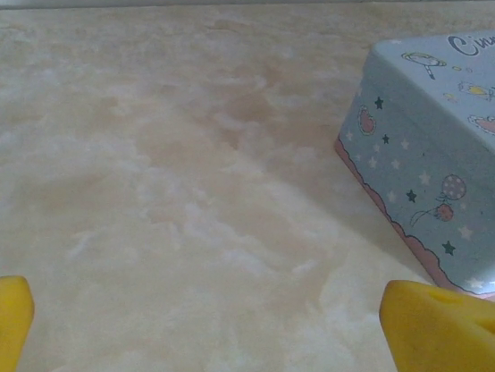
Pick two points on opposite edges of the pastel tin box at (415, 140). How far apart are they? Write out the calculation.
Actual size ≈ 12.2 cm
Edge pixels: (415, 38), (415, 254)
Apparent size = 254 - 38 = 216 px
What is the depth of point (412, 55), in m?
0.189
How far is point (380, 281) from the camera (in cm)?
17.9
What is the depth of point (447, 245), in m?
0.170
